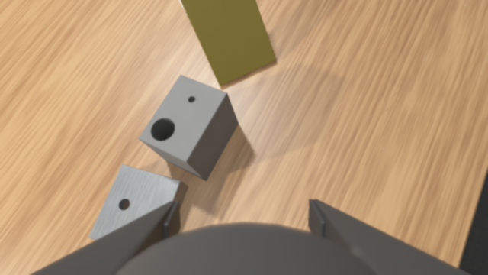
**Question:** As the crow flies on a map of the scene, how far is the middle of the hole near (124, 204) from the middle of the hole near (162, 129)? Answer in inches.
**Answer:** 2.8 inches.

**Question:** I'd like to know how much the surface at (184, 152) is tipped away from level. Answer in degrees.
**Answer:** 0 deg.

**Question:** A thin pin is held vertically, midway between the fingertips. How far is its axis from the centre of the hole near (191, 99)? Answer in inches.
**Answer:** 4.7 inches.

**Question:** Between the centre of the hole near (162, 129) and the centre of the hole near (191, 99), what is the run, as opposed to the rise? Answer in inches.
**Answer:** 1.4 inches.

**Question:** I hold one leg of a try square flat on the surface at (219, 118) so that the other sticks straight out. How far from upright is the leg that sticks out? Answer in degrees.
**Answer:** 90 deg.

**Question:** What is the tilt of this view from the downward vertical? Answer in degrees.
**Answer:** 24 deg.

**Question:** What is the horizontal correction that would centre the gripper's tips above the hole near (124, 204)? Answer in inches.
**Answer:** 5.0 inches.

